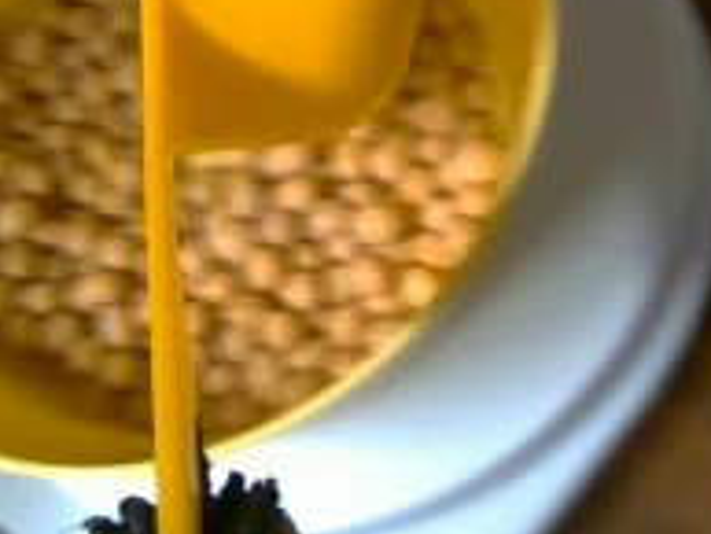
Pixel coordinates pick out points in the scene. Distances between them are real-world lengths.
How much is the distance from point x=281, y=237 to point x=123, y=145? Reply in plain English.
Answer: In the real scene, point x=281, y=237 and point x=123, y=145 are separated by 0.032 m, point to point.
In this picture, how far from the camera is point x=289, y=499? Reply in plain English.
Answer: The depth of point x=289, y=499 is 0.192 m.
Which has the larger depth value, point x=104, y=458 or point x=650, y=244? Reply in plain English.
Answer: Ranking point x=104, y=458 and point x=650, y=244 by depth, the farther comes out as point x=650, y=244.
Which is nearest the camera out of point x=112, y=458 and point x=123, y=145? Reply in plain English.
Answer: Looking at point x=112, y=458 and point x=123, y=145, the camera sits closer to point x=112, y=458.
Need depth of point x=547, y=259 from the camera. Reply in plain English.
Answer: Point x=547, y=259 appears at a camera distance of 0.189 m.
